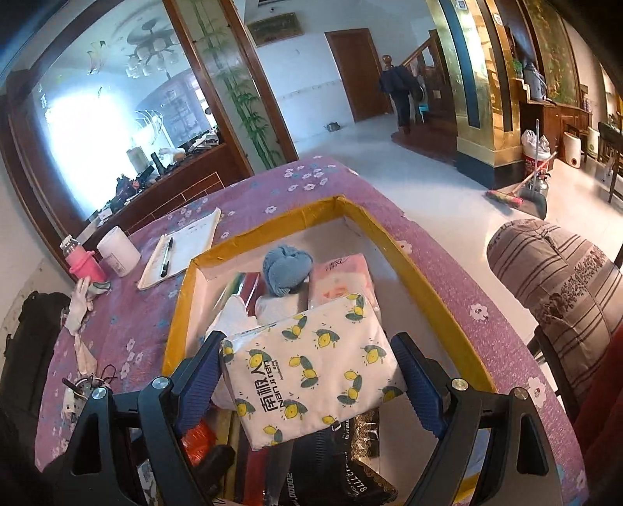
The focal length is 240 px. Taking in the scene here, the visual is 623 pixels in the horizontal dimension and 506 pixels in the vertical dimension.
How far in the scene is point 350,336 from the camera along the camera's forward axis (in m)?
0.098

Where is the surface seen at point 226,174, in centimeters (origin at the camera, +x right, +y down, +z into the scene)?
(-40.1, -46.9, 107.1)

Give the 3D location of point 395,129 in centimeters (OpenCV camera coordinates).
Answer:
(134.4, -212.7, 303.0)

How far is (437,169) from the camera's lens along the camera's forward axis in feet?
6.021

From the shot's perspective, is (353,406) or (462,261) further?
(462,261)

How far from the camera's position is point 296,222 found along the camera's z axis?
31.0 centimetres

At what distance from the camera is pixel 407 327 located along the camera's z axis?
175 millimetres

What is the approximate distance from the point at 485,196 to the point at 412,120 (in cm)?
174.5

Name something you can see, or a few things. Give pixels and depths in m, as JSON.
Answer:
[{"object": "purple flowered cloth", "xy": [129, 334], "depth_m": 0.302}, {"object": "lemon-print tissue pack", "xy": [311, 366], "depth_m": 0.092}]

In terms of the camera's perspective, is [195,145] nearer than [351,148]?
Yes

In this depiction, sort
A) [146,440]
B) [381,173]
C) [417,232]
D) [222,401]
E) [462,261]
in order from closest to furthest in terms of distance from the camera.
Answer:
[146,440] < [222,401] < [417,232] < [462,261] < [381,173]

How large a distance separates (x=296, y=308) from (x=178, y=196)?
3.688ft

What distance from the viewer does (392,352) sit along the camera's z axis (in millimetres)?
96

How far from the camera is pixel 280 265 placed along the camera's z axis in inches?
8.70

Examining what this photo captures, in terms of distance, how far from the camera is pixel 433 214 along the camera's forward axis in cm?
142.1

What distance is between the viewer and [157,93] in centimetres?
92.6

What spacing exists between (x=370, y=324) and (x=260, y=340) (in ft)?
0.160

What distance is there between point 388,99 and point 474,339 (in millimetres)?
5257
